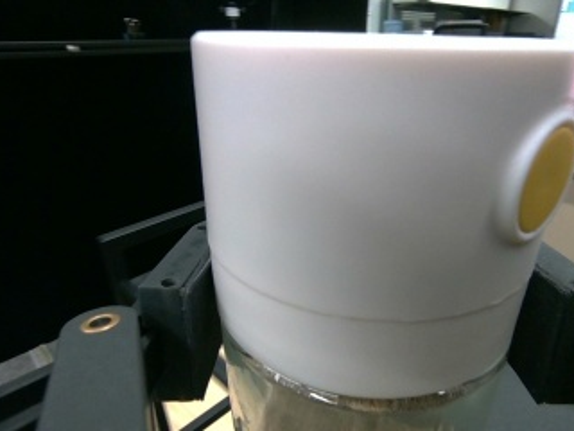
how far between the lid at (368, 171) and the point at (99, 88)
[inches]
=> 48.7 inches
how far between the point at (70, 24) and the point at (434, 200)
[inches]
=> 50.2 inches
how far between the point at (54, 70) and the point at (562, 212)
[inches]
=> 62.7 inches
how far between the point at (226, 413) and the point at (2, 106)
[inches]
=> 36.5 inches
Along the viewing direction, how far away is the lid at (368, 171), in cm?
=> 4.4 centimetres
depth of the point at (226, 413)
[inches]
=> 20.3 inches
